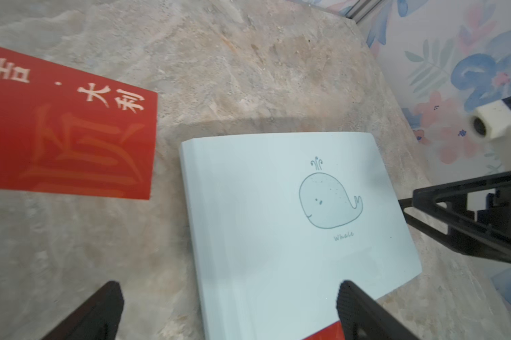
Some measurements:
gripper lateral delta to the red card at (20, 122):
133 millimetres to the left
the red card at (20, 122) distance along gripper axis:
76 millimetres
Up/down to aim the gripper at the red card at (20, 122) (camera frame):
up
